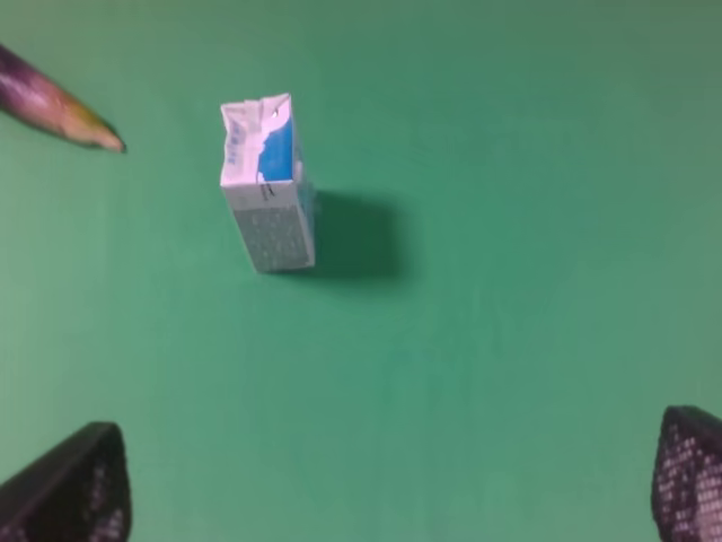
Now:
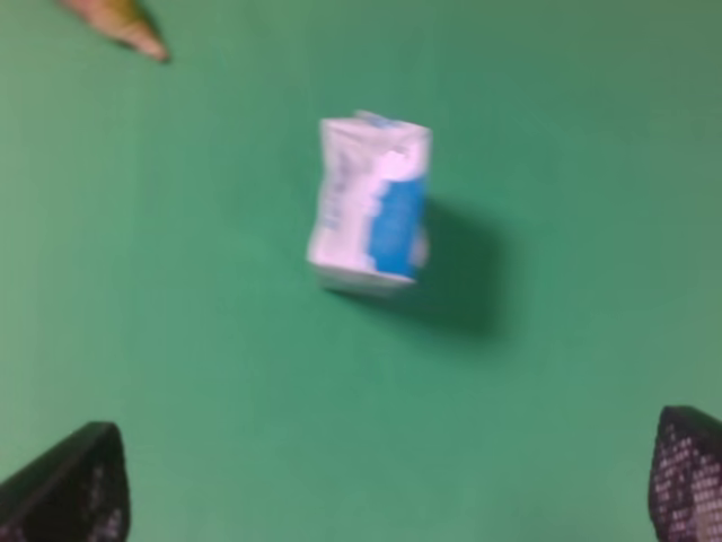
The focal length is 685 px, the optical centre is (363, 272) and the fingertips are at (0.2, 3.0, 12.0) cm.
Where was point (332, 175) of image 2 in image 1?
[229, 134]
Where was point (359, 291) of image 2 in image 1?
[288, 268]
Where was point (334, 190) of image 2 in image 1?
[231, 142]
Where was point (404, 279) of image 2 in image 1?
[290, 182]
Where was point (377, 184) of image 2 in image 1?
[262, 137]
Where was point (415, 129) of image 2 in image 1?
[283, 97]
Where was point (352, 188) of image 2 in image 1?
[244, 141]
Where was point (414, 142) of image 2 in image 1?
[285, 103]
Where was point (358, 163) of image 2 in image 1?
[246, 126]
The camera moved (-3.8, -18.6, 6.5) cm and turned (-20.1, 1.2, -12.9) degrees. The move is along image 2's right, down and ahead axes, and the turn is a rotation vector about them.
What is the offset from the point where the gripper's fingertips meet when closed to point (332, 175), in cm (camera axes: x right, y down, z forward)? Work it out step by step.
Same point in image 1: (229, 134)
Lens distortion: small
Corrected for the turn = (229, 134) rotated by (20.1, -1.2, 12.9) degrees = (262, -182)
Shift in y = -182 − 175 = -357 px
Pixels from centre = -182 − 272 = -454 px
Depth = (focal length × move down − pixels from centre × move ahead) / shift = (685 × (-18.6) − (-454) × 6.5) / (-357) = (-12741 − (-2951)) / (-357) = -9790 / (-357) = 27.4 cm
Right of the camera = (x − centre x) × depth / focal length = (332 − 363) × 27.4 / 685 = -1.2 cm
Down from the camera = (y − centre y) × depth / focal length = (175 − 272) × 27.4 / 685 = -3.9 cm
From the fingertips = (right, down, depth) − fingertips = (-1.2, -3.9, 27.4) − (0.2, 3.0, 12.0) = (-1.4, -6.9, 15.4) cm
Between the fingers? no
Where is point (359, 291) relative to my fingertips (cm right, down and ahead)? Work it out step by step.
Same point in image 1: (288, 268)
Lens distortion: small
Corrected for the turn = (288, 268) rotated by (20.1, -1.2, 12.9) degrees = (299, -2)
Shift in y = -2 − 291 = -293 px
Pixels from centre = -2 − 272 = -274 px
Depth = (focal length × move down − pixels from centre × move ahead) / shift = (685 × (-18.6) − (-274) × 6.5) / (-293) = (-12741 − (-1781)) / (-293) = -10960 / (-293) = 37.4 cm
Right of the camera = (x − centre x) × depth / focal length = (359 − 363) × 37.4 / 685 = -0.2 cm
Down from the camera = (y − centre y) × depth / focal length = (291 − 272) × 37.4 / 685 = 1.0 cm
From the fingertips = (right, down, depth) − fingertips = (-0.2, 1.0, 37.4) − (0.2, 3.0, 12.0) = (-0.4, -2.0, 25.4) cm
Between the fingers? no
